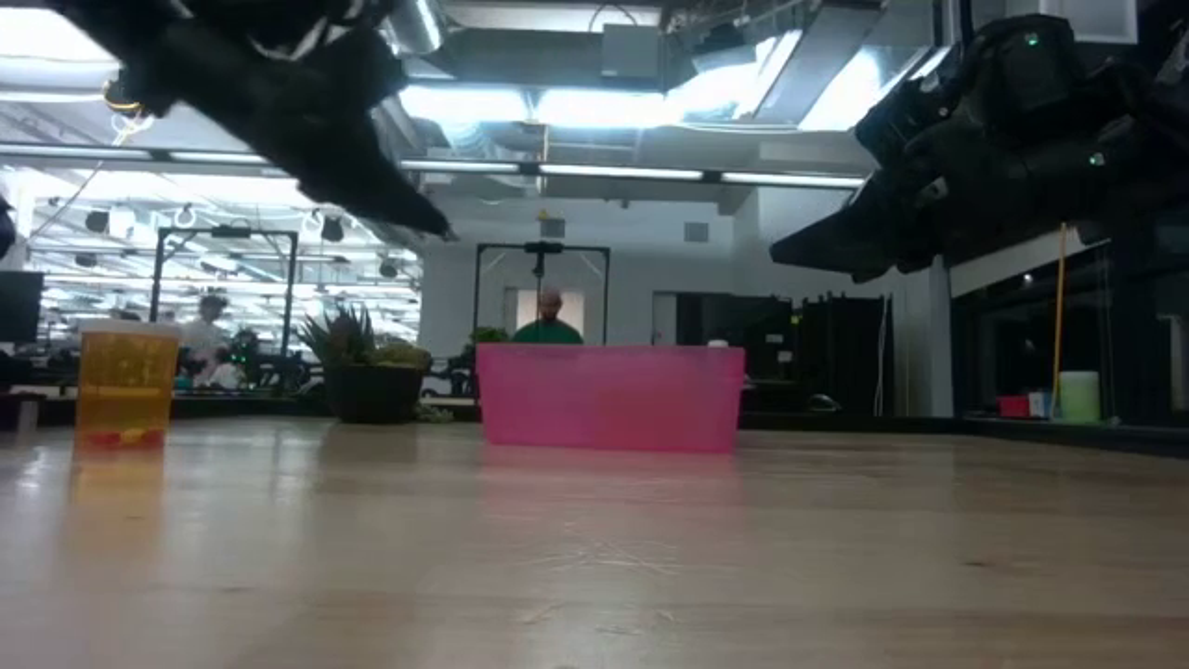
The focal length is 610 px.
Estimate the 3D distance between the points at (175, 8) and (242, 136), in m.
0.170
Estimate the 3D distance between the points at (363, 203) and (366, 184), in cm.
1.4
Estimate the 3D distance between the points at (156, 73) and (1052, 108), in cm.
57.2
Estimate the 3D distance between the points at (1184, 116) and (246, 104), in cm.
56.3
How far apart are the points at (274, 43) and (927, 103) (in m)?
0.429
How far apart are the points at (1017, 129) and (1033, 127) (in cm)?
1.4
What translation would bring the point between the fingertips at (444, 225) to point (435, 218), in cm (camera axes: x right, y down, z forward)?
-0.4, -0.3, -0.9
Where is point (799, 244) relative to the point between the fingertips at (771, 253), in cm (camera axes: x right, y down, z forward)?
1.5, -0.5, -1.2
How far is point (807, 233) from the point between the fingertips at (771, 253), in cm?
2.6
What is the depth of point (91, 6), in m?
0.371
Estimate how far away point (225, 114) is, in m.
0.389
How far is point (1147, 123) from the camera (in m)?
0.360
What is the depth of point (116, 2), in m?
0.373
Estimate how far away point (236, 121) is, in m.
0.386
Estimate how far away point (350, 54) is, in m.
0.391
